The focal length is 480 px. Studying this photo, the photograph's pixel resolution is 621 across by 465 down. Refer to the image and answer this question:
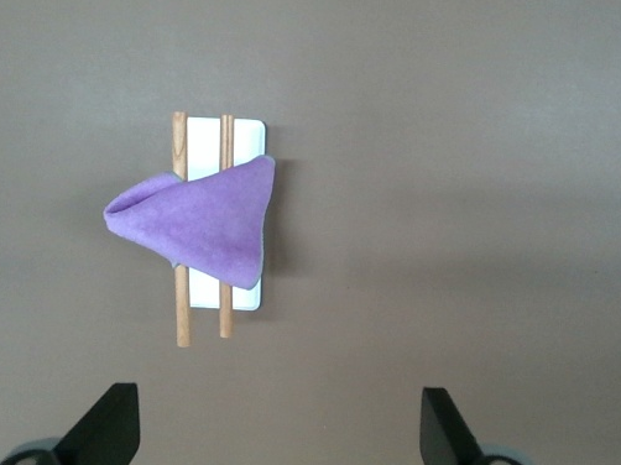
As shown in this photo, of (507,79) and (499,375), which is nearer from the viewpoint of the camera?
(507,79)

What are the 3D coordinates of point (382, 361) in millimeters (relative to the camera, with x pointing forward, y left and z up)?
(630, -95, -170)

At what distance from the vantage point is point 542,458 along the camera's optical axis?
0.644 meters

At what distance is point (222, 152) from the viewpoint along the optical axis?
49.0cm

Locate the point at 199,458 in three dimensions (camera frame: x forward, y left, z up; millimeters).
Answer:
(665, 154, -315)

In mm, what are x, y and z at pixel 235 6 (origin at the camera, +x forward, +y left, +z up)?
(563, 88, 266)

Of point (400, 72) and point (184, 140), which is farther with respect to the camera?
point (400, 72)

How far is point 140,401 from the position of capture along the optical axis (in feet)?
2.147

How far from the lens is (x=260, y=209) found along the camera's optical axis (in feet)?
1.728

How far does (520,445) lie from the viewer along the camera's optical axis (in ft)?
2.108

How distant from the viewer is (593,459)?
64.2 cm

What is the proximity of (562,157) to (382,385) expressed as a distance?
1.199 ft

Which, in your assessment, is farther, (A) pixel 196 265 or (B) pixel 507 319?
(B) pixel 507 319

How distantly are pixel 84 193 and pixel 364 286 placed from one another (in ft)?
1.230

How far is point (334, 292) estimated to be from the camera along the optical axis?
0.618 meters

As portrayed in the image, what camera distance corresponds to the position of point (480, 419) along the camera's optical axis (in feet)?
2.094

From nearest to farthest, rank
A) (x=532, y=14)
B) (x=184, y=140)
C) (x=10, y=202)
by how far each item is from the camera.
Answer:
(x=184, y=140) < (x=532, y=14) < (x=10, y=202)

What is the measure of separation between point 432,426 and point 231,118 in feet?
1.321

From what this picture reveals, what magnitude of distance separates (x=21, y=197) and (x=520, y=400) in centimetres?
70.2

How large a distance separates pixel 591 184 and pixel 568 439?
342 millimetres

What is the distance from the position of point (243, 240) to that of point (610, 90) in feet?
1.523

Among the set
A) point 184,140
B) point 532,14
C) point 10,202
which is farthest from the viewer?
point 10,202

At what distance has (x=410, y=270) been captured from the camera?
0.608 metres
